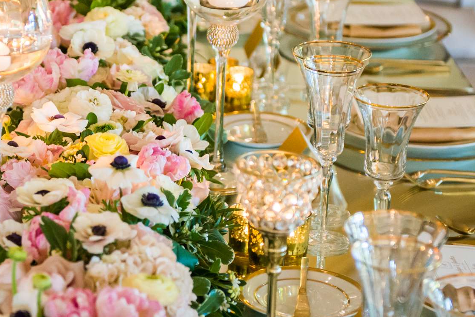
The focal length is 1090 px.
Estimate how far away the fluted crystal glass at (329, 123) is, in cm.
152.0
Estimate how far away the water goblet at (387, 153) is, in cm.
147.6
